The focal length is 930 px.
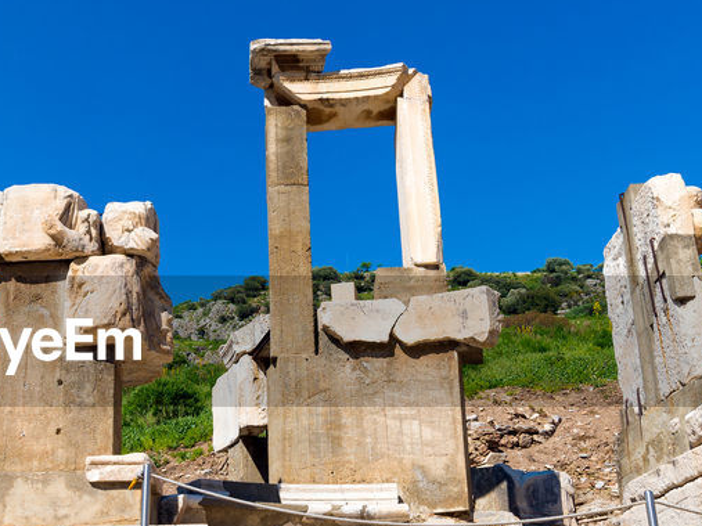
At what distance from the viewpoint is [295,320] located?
713 cm

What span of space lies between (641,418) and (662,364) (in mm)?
689

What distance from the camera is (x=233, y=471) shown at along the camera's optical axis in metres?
8.92

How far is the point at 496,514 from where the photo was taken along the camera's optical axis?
6.79 meters

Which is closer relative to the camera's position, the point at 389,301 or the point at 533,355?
the point at 389,301

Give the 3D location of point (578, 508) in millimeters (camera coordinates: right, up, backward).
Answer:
(3060, -3419, -13302)

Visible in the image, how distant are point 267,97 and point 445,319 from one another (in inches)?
99.8

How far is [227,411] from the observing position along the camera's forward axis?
29.0ft

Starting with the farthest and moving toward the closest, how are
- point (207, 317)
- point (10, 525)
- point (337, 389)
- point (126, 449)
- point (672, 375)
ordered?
1. point (207, 317)
2. point (126, 449)
3. point (672, 375)
4. point (337, 389)
5. point (10, 525)

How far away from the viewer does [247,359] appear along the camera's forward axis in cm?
848

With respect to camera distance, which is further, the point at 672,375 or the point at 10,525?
the point at 672,375

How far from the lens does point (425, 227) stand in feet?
26.3

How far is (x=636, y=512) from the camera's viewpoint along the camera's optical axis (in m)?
8.10

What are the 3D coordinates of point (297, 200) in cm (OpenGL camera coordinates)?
(-46, 50, -764)

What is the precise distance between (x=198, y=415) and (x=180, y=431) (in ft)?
6.16

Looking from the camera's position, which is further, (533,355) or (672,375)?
(533,355)

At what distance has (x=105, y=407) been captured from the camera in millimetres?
5791

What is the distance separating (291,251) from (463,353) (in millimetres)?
1541

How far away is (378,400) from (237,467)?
2.43 m

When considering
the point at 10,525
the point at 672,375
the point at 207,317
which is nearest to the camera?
the point at 10,525

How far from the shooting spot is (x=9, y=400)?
5.76 meters

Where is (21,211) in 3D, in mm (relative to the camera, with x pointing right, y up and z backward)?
(-2200, 353, -5987)

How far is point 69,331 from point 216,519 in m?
1.57
